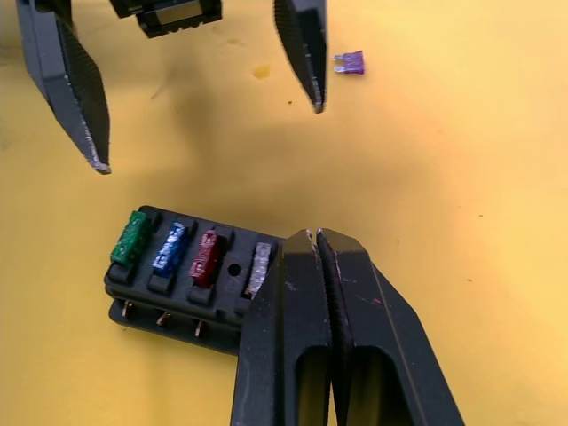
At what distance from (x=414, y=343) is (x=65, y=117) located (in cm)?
11.5

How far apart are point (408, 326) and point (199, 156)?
0.142 metres

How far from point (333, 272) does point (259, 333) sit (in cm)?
2.0

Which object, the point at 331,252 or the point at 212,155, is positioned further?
the point at 212,155

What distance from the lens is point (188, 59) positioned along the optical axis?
0.214 m

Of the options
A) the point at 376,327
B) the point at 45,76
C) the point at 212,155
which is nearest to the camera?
the point at 376,327

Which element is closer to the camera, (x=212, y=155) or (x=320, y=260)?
(x=320, y=260)

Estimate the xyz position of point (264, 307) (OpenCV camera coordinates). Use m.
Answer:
(-0.005, 0.019, 0.068)

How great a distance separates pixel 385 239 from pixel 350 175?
3.8cm

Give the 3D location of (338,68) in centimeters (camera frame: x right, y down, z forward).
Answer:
(3.1, -8.9, 21.6)

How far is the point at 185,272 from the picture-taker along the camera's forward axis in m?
0.120

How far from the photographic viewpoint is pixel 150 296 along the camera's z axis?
0.380 feet

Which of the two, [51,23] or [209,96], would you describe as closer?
[51,23]

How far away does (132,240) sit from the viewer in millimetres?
119

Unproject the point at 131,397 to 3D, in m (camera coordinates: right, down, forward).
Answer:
(-0.057, 0.068, 0.125)

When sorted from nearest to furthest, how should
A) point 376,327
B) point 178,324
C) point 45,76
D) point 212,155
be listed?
point 376,327 → point 45,76 → point 178,324 → point 212,155

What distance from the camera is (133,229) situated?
122 mm

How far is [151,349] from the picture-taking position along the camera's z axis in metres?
0.134

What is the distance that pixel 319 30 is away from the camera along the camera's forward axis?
0.114m

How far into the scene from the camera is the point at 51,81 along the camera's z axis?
4.18 inches

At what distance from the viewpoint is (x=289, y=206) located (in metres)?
0.167

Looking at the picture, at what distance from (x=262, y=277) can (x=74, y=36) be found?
108 millimetres

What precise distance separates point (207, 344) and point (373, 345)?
86 mm
